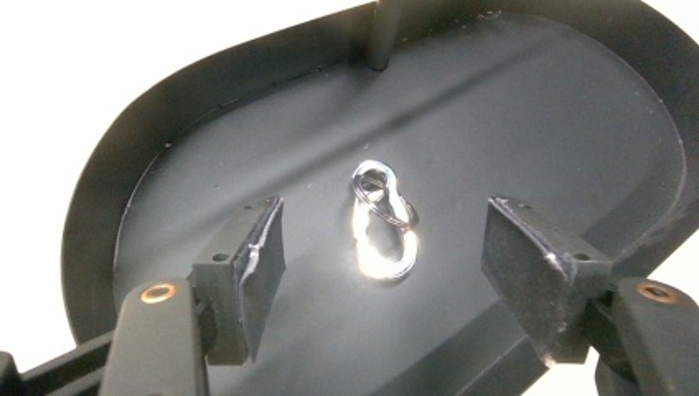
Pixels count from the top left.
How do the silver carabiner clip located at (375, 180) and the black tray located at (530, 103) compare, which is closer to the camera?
Pretty sure it's the silver carabiner clip.
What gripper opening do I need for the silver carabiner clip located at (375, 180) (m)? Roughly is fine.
Best guess: 0.03m.
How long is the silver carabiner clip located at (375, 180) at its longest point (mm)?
I'd put the silver carabiner clip located at (375, 180) at 50mm.
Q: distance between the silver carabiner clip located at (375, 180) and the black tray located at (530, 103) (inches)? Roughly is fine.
It's about 4in.
